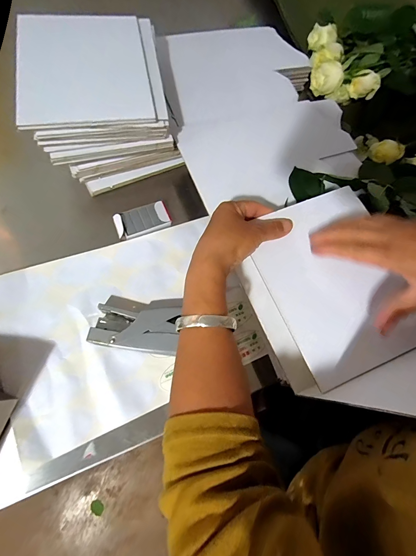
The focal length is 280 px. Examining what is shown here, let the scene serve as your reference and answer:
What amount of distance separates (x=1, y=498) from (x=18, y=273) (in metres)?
0.24

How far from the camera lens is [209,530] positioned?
0.521ft

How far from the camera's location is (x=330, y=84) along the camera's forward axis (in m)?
0.50

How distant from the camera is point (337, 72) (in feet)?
1.59

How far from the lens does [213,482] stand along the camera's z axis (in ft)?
0.57

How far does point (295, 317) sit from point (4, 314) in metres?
0.34

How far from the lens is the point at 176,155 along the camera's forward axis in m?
0.42

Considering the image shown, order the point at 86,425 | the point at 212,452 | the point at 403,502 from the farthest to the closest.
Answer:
the point at 86,425
the point at 212,452
the point at 403,502

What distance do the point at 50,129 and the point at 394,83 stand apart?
1.863 ft

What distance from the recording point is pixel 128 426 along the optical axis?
33.3cm

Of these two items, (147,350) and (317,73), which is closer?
(147,350)

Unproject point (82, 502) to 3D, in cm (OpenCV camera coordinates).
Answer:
(-39.5, 70.5, 89.2)

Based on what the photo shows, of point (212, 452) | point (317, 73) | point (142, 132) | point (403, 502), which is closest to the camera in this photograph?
point (403, 502)

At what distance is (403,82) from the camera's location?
497 millimetres

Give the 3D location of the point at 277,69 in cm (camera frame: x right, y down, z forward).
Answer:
(12.1, -36.4, 49.3)

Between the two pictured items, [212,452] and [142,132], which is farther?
[142,132]

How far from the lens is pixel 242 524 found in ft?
0.52

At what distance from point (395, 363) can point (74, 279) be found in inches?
15.06

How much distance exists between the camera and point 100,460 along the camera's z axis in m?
0.32

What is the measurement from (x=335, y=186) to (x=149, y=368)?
36.4 cm

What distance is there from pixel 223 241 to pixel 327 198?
0.16 metres

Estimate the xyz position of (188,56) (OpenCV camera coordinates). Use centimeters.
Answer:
(-3.2, -36.7, 46.8)

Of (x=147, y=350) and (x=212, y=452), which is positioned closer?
(x=212, y=452)
